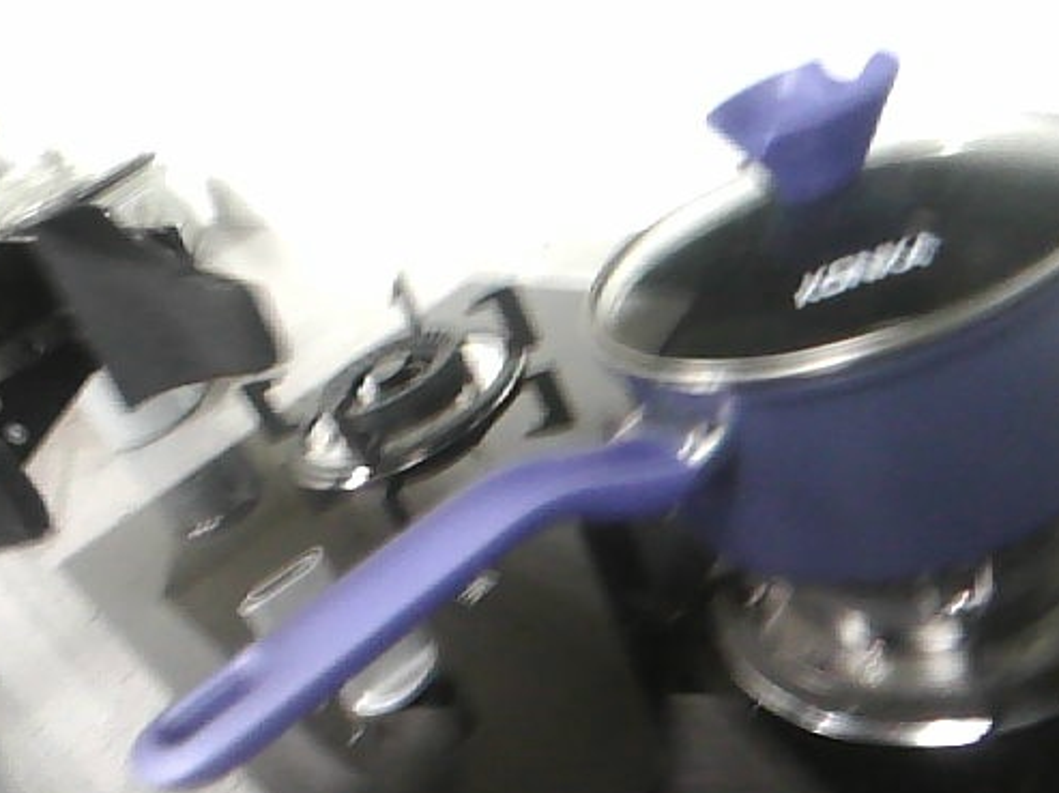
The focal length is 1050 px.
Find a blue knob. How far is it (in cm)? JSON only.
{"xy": [808, 119], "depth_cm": 27.3}
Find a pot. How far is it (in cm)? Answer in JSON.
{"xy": [922, 411], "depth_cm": 26.6}
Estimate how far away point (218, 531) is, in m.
0.722
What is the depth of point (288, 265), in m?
1.258
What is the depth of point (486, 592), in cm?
52.8
